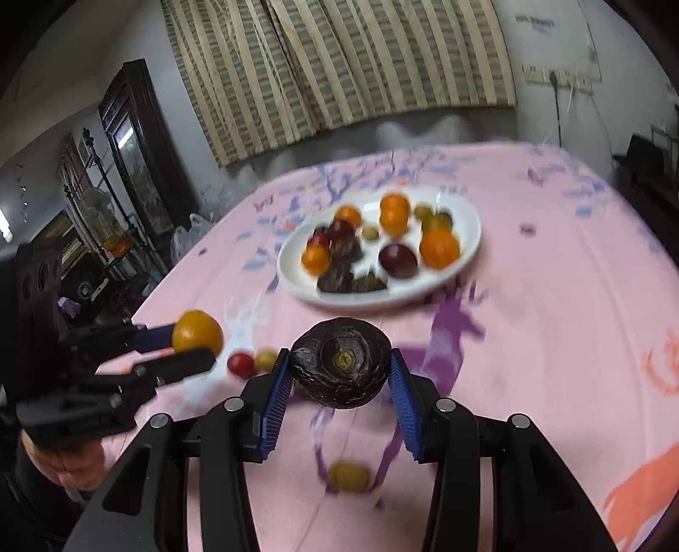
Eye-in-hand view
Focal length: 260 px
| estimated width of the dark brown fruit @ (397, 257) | 0.039m |
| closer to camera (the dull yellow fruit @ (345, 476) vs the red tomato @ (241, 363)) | the dull yellow fruit |
